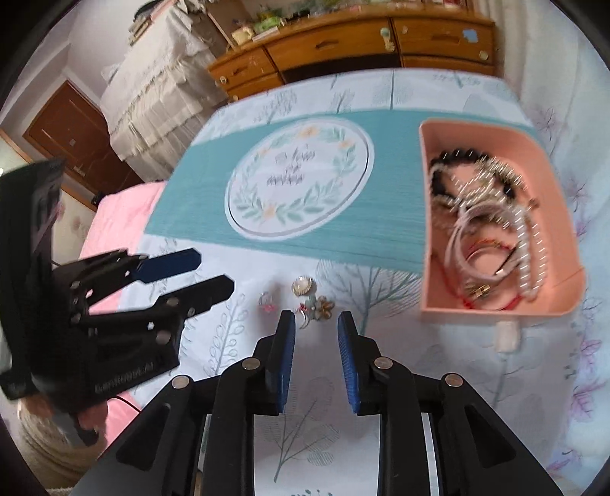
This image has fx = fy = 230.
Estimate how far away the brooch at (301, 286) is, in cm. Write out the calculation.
True span ~ 2.1 cm
Edges: (295, 295), (309, 277)
Apparent span = sqrt((309 - 295)**2 + (295 - 277)**2) = 23 px
Distance from the camera = focal length * true span / apparent span = 230 * 2.1 / 23 = 21.0 cm
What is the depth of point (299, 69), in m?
0.710
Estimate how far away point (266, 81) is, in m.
0.797
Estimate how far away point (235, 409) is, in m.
0.055
